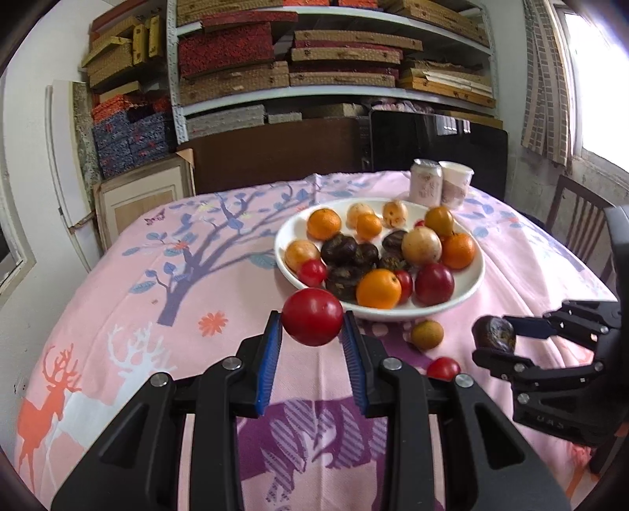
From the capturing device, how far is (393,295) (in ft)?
0.614

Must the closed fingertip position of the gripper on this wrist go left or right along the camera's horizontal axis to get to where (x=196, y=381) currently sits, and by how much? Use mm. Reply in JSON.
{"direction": "left", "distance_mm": 40}

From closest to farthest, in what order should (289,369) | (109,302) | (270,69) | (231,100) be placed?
1. (289,369)
2. (109,302)
3. (270,69)
4. (231,100)

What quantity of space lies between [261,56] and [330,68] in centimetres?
36.0

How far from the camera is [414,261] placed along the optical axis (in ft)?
0.726

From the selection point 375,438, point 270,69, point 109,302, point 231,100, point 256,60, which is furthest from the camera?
point 231,100

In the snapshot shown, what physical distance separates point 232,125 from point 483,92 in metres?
1.494

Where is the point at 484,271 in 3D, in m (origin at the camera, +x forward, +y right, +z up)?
(0.210, 0.185, -0.013)

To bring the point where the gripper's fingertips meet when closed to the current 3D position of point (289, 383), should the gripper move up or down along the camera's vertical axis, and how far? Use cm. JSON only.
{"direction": "down", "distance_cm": 6.3}

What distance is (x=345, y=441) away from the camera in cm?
13.0

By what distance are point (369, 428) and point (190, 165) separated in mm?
1181

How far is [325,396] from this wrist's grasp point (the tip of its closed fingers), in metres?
0.076

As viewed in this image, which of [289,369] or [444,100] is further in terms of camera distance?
[444,100]

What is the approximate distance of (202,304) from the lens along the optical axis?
0.248 meters

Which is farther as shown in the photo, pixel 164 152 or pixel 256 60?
pixel 164 152

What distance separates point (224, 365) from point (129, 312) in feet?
0.840

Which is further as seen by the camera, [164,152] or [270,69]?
[164,152]

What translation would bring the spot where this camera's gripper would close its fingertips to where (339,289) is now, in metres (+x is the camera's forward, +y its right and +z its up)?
(0.089, 0.027, 0.006)

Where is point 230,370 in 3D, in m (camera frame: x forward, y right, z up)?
(0.070, -0.026, -0.037)

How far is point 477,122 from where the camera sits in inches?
39.58

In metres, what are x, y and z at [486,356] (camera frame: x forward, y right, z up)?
(0.133, 0.130, -0.072)

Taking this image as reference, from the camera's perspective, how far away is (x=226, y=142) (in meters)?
1.009

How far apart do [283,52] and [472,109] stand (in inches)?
45.09

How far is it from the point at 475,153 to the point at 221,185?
1.404 meters

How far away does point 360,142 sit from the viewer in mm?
1085

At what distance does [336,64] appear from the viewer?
35.74 inches

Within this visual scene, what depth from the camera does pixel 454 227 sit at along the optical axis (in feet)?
0.992
